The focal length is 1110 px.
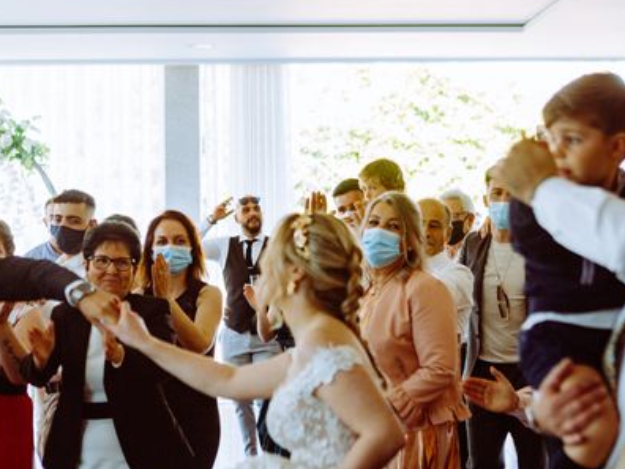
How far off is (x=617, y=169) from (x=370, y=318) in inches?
74.9

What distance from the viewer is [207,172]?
35.9ft

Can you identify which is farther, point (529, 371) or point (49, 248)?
point (49, 248)

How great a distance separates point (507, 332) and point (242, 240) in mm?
2433

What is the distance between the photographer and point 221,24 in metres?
9.13

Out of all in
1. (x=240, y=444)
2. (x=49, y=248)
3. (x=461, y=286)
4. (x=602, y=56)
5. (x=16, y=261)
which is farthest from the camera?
(x=602, y=56)

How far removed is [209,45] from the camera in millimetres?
9845

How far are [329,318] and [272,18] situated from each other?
639 cm

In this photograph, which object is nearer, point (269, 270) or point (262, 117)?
point (269, 270)

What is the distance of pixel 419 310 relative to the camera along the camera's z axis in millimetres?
3829

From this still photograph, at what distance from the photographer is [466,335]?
18.2 feet

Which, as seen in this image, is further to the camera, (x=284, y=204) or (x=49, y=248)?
(x=284, y=204)

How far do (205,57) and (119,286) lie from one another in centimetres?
702

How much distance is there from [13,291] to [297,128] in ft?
36.5

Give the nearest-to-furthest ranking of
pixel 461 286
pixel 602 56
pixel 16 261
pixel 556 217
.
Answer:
pixel 556 217 → pixel 16 261 → pixel 461 286 → pixel 602 56

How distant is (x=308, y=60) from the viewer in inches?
426

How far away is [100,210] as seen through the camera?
11.3 meters

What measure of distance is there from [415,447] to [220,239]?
379 cm

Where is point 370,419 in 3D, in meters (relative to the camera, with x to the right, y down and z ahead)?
(0.14, 0.44, 2.65)

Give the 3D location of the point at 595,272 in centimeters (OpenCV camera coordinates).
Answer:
(51, 7, 199)

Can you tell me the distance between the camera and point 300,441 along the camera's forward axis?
273 centimetres

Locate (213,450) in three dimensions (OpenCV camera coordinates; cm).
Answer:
(-38, 83, 426)

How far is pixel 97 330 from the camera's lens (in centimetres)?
369
